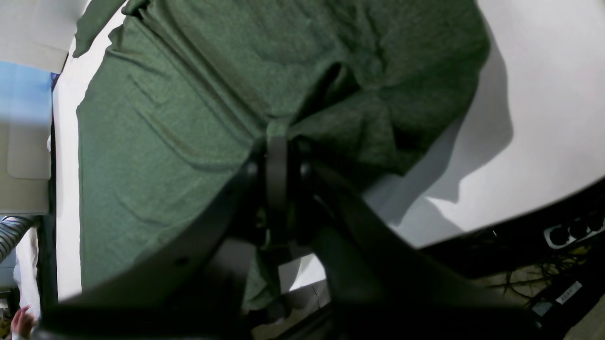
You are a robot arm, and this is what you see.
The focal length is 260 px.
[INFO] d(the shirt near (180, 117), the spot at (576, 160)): 31.8 centimeters
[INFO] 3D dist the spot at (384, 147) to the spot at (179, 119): 24.9 centimeters
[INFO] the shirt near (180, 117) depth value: 29.2 centimeters
